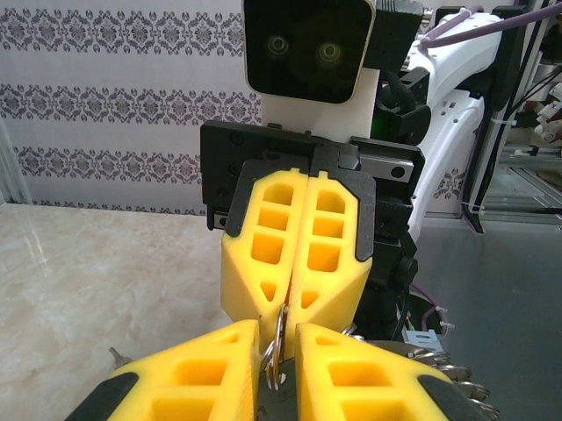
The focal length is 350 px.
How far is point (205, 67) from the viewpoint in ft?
2.123

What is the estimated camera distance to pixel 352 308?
11.7 cm

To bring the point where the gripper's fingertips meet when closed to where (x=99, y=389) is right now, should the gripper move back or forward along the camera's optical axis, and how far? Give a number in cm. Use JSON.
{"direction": "back", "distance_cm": 3.3}

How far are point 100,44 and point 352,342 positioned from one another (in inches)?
29.49

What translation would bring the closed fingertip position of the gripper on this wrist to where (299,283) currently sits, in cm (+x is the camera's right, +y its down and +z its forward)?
(0.6, -1.3, 1.3)

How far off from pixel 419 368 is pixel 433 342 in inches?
17.29

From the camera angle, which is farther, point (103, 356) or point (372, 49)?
point (103, 356)

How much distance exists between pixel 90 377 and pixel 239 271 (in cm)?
38.7

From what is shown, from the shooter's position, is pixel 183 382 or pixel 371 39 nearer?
pixel 183 382

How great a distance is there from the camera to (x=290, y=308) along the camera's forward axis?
0.102m

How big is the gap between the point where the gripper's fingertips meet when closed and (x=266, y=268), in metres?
0.023

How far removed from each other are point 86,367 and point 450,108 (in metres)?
0.527

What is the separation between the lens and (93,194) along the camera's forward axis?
0.802m

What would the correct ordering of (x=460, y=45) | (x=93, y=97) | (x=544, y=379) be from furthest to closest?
(x=93, y=97) > (x=544, y=379) > (x=460, y=45)

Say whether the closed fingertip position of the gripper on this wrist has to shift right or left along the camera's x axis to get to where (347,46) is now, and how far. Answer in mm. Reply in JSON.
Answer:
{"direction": "right", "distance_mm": 24}

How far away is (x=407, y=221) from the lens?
0.164 m

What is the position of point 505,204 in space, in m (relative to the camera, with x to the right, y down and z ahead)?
(0.523, -0.020, 0.777)

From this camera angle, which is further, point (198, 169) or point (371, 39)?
point (198, 169)

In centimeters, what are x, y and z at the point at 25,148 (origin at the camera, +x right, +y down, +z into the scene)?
(-55.9, -14.5, 76.4)

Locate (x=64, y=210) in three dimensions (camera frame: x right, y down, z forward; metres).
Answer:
(-0.449, -0.008, 0.730)

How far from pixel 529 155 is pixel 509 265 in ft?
2.055

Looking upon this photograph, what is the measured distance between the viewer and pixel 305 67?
12.9 centimetres

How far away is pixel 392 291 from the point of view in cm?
42.2

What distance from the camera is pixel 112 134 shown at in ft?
2.395

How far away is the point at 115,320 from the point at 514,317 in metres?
0.556

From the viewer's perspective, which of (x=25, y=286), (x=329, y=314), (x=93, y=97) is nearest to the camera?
(x=329, y=314)

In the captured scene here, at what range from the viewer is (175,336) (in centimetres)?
44.6
